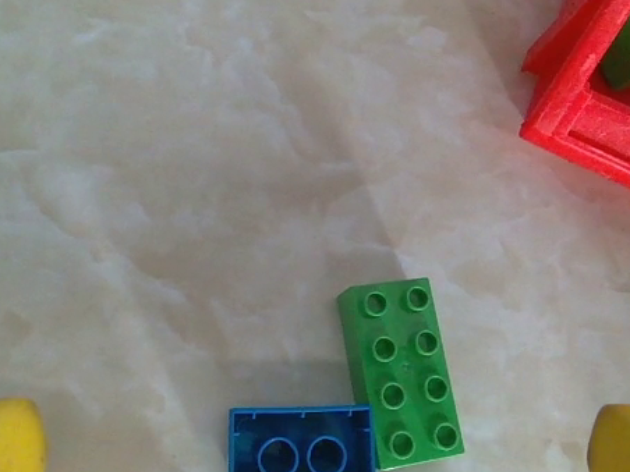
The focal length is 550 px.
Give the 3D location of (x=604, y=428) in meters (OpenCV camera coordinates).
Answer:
(0.048, 0.032, 0.091)

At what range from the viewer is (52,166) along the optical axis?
0.211 m

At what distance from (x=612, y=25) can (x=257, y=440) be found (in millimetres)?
193

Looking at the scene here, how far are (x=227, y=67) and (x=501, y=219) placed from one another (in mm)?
137

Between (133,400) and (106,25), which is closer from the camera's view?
(133,400)

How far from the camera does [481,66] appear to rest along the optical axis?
266 millimetres

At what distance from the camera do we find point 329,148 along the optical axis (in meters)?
0.236

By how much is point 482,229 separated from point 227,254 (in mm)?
110

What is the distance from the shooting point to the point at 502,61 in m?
0.269

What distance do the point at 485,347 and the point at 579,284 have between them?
0.181 ft

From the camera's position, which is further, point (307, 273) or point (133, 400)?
point (307, 273)

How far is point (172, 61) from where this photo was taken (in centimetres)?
23.4

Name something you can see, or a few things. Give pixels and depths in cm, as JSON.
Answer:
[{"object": "small blue brick", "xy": [301, 458], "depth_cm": 17.9}, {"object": "long green eight-stud brick", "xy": [400, 373], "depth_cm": 19.4}]

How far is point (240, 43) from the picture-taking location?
0.243 m

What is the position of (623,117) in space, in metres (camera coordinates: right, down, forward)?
(0.123, -0.047, 0.217)

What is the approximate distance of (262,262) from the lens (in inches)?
8.51

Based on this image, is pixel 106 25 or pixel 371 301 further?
pixel 106 25

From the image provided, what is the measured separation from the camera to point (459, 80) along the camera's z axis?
0.854 ft
